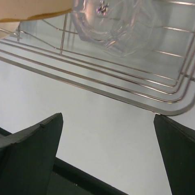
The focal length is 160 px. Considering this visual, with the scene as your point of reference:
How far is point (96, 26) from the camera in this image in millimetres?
264

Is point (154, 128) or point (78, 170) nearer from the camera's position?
point (154, 128)

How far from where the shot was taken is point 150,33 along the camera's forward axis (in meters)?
0.23

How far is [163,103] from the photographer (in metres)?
0.24

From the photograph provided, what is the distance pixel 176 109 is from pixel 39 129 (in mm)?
198

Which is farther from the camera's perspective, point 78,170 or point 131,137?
point 78,170

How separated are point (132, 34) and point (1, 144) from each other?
222 millimetres

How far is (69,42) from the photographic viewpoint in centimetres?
29.5

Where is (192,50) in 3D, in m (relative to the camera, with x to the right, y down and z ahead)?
(0.129, -0.064, 0.205)

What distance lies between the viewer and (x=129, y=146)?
10.93 inches

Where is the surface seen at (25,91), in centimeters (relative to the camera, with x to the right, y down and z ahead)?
(-16.7, -1.5, 38.1)

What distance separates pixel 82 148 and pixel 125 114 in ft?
0.41

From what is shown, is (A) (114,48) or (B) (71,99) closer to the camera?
(A) (114,48)

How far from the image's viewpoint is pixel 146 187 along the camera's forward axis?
10.88 inches

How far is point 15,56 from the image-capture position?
0.37 meters

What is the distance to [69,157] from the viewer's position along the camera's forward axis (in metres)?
0.35

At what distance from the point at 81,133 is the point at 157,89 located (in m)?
0.17
